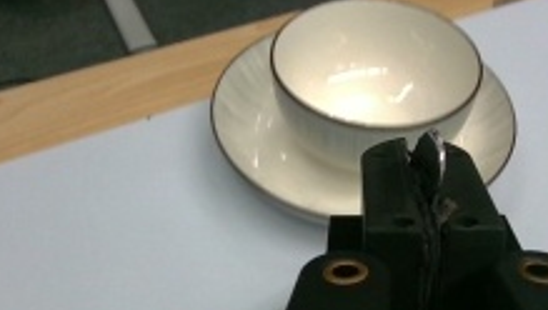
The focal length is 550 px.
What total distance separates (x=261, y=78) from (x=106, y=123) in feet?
0.377

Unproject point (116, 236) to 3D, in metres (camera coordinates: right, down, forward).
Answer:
(-0.083, 0.044, 0.306)

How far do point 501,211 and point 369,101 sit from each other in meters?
0.103

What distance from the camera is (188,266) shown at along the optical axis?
290 millimetres

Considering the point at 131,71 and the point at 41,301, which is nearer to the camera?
the point at 41,301

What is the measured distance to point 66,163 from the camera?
0.344 metres

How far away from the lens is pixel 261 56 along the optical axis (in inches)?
14.36

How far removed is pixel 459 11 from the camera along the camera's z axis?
0.484 m

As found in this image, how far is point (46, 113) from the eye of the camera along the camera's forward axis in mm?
404

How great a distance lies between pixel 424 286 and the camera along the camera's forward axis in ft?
0.265

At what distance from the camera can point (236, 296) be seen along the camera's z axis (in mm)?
276

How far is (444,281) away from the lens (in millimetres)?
79

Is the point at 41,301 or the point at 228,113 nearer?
the point at 41,301

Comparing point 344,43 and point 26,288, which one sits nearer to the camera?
point 26,288

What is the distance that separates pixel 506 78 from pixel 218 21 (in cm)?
126.6

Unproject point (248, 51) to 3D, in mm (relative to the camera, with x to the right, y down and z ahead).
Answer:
(-15, -67, 361)

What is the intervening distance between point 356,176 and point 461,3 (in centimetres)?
26.8

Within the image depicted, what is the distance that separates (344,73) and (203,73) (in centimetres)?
13.7

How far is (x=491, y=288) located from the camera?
72 mm

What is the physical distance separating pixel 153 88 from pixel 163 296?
186 millimetres

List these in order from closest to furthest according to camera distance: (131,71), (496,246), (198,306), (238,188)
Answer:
1. (496,246)
2. (198,306)
3. (238,188)
4. (131,71)

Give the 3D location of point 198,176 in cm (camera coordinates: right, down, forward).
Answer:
(-4.3, 1.3, 33.2)

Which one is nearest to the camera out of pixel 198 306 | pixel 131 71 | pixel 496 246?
pixel 496 246
